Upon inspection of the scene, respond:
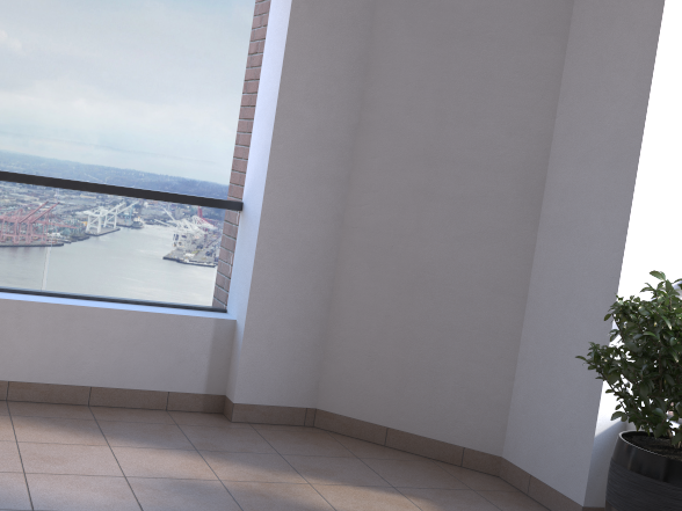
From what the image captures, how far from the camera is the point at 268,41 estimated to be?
535 cm

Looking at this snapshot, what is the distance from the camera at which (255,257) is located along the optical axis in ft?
17.0

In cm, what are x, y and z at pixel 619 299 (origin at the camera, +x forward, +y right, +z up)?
(394, 104, -16)

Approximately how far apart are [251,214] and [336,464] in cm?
134

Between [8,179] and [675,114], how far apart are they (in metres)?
3.10

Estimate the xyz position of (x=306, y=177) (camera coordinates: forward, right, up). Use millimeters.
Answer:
(5216, -175, 395)

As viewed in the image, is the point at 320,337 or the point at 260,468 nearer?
the point at 260,468

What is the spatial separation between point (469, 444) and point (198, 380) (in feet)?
4.57

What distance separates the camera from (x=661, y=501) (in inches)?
141

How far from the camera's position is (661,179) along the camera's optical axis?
14.3 ft

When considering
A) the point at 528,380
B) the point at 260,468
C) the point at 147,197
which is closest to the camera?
the point at 260,468

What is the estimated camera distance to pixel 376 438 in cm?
528

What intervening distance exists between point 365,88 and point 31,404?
2294mm

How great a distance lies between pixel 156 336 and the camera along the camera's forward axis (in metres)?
5.18

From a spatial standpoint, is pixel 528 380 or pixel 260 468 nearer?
pixel 260 468

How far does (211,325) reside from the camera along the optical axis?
529 cm

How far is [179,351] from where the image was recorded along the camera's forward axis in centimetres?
524

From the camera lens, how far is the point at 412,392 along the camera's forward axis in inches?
205

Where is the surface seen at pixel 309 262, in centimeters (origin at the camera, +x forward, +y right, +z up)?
(528, -17, -3)

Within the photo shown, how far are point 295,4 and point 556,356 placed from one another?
211 cm

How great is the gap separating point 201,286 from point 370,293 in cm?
91

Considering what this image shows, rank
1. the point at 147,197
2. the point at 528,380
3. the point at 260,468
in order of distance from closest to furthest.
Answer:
the point at 260,468
the point at 528,380
the point at 147,197
